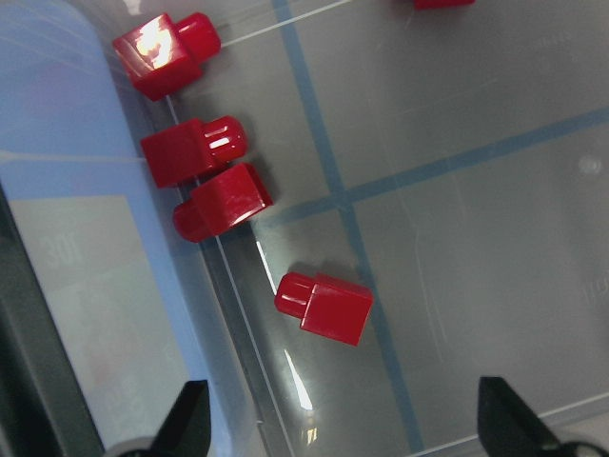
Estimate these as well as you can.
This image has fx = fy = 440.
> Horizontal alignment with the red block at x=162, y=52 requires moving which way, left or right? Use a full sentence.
To reach the red block at x=162, y=52, the hand has to go left.
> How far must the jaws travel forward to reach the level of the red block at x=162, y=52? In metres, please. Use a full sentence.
The remaining forward travel before the fingers are even with the red block at x=162, y=52 is 0.113 m.
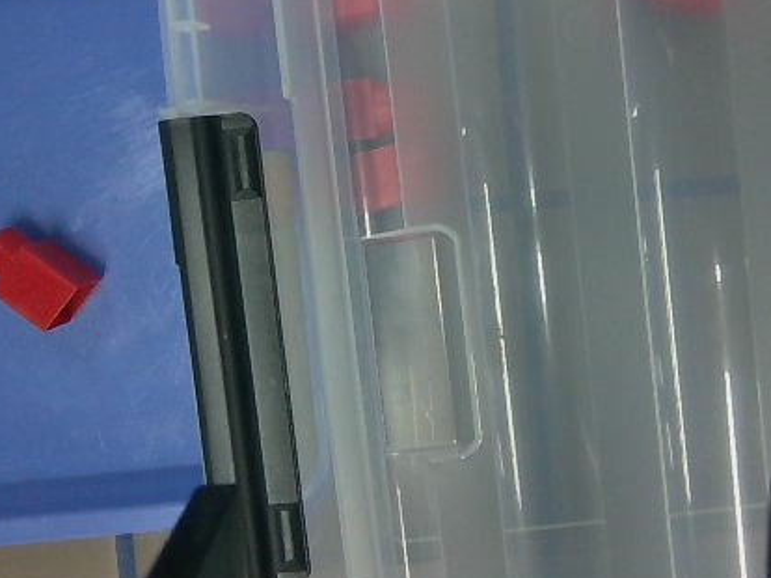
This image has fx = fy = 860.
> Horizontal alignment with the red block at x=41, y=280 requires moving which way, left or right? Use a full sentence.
To reach the red block at x=41, y=280, the hand has to go left.
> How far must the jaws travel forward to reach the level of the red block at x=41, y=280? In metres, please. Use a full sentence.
The remaining forward travel before the fingers are even with the red block at x=41, y=280 is 0.288 m.
